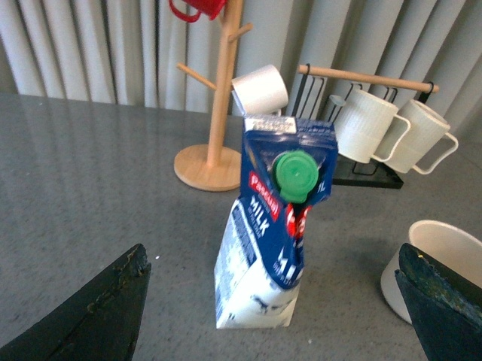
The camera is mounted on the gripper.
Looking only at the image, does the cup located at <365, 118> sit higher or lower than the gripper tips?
Higher.
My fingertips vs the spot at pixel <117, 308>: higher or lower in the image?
Higher.
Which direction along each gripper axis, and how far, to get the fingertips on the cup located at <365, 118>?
17.7 centimeters right, 6.7 centimeters down and 36.0 centimeters forward.
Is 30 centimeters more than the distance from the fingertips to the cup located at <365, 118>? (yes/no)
No.
